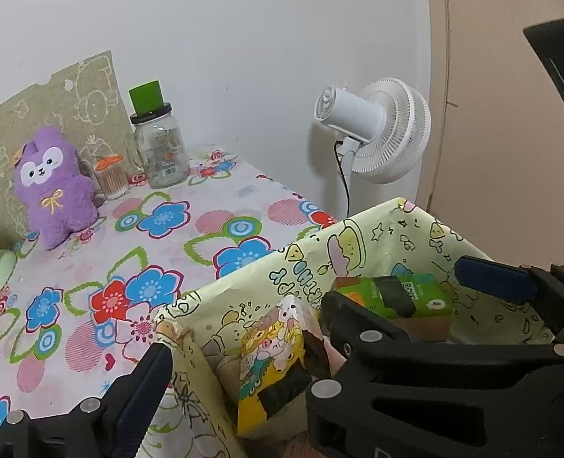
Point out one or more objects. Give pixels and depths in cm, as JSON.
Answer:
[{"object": "green cap", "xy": [146, 98], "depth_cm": 40.1}, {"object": "purple plush toy", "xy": [53, 187], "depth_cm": 37.0}, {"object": "orange lid", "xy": [109, 163], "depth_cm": 42.0}, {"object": "table", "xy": [187, 243], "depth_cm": 35.0}, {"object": "yellow cartoon tissue pack", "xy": [274, 365], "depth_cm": 13.5}]

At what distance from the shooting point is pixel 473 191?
0.972 meters

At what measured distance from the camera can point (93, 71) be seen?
41.5cm

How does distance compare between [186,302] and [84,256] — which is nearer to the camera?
[186,302]

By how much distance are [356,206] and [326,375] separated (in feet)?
3.353

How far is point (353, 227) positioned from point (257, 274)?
2.94 inches

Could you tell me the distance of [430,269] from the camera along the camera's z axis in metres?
0.199

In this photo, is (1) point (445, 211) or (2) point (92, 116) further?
(1) point (445, 211)

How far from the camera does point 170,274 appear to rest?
0.308 meters

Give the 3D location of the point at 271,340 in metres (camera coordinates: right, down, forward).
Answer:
(-0.006, 0.062, 0.153)

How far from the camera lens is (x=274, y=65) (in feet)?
2.096

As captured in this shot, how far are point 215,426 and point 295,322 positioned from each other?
0.226 ft

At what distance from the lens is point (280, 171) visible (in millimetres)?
807

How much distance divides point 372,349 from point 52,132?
0.605 meters

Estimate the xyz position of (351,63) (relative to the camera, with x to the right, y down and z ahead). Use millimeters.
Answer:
(213, -506, 751)

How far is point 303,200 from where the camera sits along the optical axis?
40.7cm

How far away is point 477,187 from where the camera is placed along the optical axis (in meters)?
0.945

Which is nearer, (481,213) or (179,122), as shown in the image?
(179,122)
